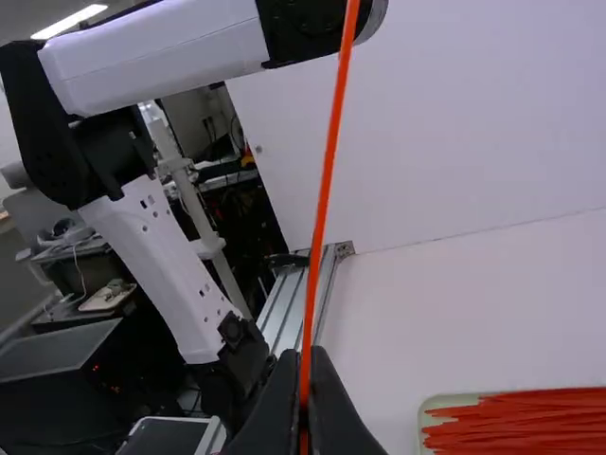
| the point at (x=62, y=182) or the point at (x=517, y=285) in front | the point at (x=62, y=182) |
| the point at (x=510, y=282) depth estimate | 61.8 centimeters |
| distance between the point at (x=517, y=285) and the point at (x=215, y=141) | 153.7 centimeters |
| the point at (x=576, y=309) distance from viewpoint | 52.6 centimeters |
| nearest pick (the point at (x=443, y=220), the point at (x=215, y=141)) | the point at (x=443, y=220) |
| the point at (x=392, y=193) distance from lens | 79.0 centimeters |
